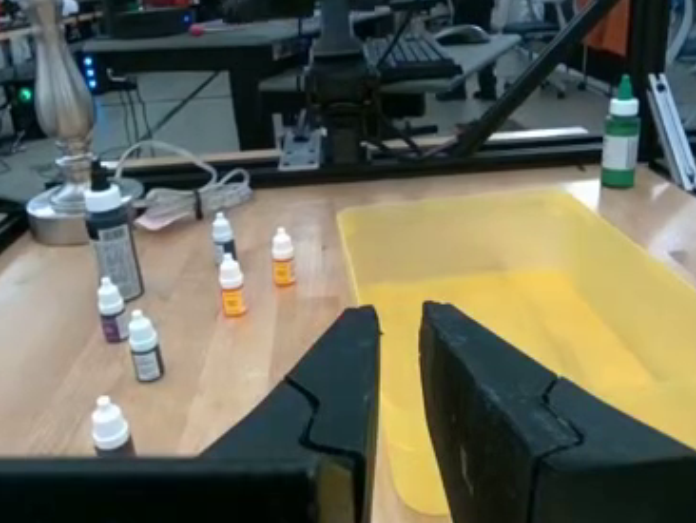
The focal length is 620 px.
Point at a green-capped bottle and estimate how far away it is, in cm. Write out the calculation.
Location: (622, 126)
Edges: (616, 188), (627, 78)
Size in pixels = sqrt((627 - 616)**2 + (188 - 78)**2) = 111 px
Actual size ~ 11.7 cm
Depth = focal length * actual size / size in pixels = 620 * 11.7 / 111 = 65.4 cm
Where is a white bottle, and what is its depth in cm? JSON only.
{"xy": [111, 430], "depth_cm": 32.4}
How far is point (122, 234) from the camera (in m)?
0.498
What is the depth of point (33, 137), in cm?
422.4
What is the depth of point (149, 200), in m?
0.677
